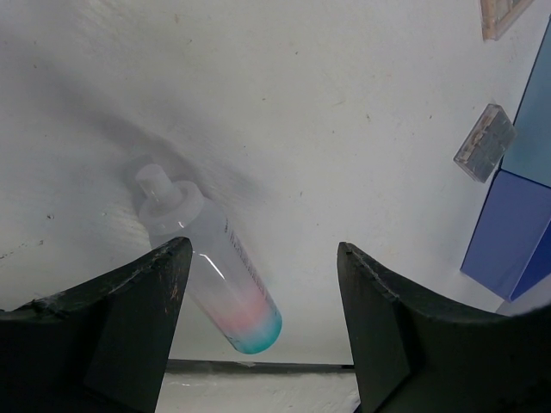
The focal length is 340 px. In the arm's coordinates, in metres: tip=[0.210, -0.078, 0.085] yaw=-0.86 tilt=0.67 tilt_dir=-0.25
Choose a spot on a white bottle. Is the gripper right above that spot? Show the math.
White bottle: at (226, 288)
Where the gripper would land: (215, 202)
Gap right in the picture ≈ -0.003 m
Gap up in the picture ≈ -0.050 m
Picture right, in the arm's axes = (cos(yaw), sin(yaw)) = (cos(-0.86), sin(-0.86)) = (0.652, -0.758)
Picture up, in the arm's axes = (-sin(yaw), cos(yaw)) = (0.758, 0.652)
Move = gap right * picture right + gap up * picture up = -0.003 * (0.652, -0.758) + (-0.050) * (0.758, 0.652) = (-0.040, -0.030) m
Target = tip + move = (0.210, -0.078) + (-0.040, -0.030) = (0.170, -0.108) m
Distance to move = sqrt((-0.040)^2 + (-0.030)^2) = 0.050 m
Lined up (within 0.02 m)? 0.050 >= 0.02, so no
